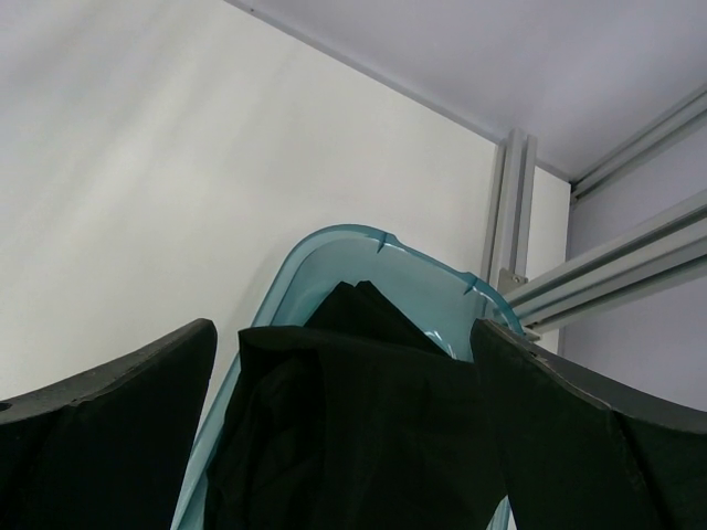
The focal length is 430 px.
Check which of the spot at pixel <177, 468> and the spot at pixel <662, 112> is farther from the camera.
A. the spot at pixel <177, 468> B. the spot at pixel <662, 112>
B. the spot at pixel <662, 112>
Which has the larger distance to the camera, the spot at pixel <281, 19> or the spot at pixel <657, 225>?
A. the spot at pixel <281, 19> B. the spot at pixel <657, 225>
A. the spot at pixel <281, 19>
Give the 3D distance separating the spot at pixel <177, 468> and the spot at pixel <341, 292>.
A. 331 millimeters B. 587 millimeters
A. 331 millimeters
